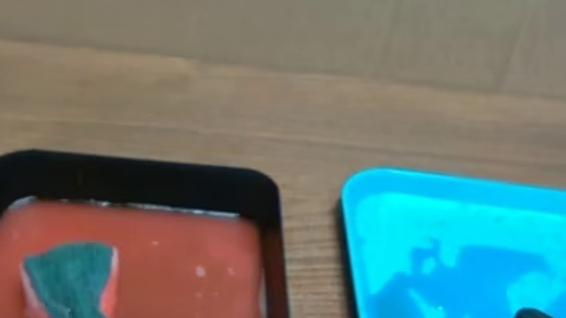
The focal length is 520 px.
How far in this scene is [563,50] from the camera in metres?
0.621

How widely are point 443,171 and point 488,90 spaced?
0.725ft

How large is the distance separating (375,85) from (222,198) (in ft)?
1.015

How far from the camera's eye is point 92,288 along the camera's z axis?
0.886ft

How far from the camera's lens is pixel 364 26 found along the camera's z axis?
23.47 inches

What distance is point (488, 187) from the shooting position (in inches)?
16.76

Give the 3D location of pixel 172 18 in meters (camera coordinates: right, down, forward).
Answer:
(-0.126, -0.159, 0.580)

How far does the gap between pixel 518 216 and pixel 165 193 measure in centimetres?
27.4

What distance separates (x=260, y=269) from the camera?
0.330m

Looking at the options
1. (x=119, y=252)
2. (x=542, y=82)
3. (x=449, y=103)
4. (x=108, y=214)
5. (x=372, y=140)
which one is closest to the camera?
(x=119, y=252)

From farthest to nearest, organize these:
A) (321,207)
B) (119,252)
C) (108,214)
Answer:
(321,207) → (108,214) → (119,252)

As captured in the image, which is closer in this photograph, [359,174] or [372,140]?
[359,174]

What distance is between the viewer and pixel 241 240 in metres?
0.350

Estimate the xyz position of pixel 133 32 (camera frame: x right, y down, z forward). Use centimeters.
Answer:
(-17.2, -14.5, 58.7)

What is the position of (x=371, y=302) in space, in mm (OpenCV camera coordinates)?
(53, 86, 320)

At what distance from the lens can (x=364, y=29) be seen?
59.7 cm

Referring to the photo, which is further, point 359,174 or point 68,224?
point 359,174

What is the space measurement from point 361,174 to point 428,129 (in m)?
0.157

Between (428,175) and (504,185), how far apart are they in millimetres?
63

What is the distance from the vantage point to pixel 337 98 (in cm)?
56.5

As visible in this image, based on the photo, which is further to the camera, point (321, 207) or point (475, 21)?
point (475, 21)

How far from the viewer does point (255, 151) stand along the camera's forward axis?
1.481 feet

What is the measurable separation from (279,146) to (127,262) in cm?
19.0
